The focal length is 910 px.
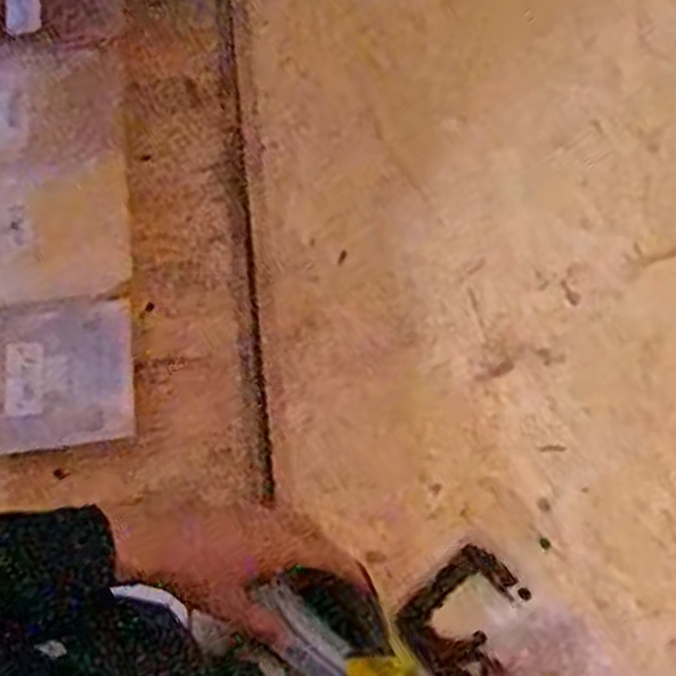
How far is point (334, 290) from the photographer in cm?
81.0

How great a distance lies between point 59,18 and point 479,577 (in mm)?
653

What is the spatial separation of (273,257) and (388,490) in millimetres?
234

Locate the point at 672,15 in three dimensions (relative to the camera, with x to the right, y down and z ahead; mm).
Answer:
(309, -298, 873)

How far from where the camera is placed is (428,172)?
85.1 cm

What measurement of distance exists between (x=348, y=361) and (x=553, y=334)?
0.177 metres

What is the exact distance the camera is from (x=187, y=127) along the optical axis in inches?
34.12

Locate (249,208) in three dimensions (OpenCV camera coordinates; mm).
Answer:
(-82, -119, 845)

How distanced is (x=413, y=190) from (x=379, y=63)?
145mm

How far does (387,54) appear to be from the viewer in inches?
35.53

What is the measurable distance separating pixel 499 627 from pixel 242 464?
0.245m

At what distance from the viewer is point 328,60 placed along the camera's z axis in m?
0.902

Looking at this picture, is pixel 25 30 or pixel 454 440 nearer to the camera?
pixel 454 440

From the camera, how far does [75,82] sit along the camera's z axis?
868mm

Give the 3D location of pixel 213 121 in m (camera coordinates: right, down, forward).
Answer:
(-0.118, -0.204, 0.871)

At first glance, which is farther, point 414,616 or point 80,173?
point 80,173

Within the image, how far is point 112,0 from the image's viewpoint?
90.5 centimetres

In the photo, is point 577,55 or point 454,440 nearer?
point 454,440

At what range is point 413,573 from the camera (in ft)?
2.382

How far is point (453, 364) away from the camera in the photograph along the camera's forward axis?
781mm

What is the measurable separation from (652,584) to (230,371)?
38.3cm
